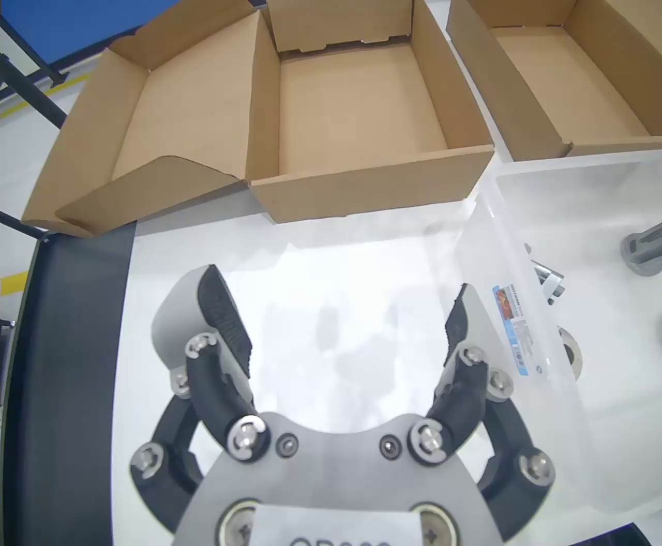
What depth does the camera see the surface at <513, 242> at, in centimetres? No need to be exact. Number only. 15
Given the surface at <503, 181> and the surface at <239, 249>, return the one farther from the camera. surface at <239, 249>
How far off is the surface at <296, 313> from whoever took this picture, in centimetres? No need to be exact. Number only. 23
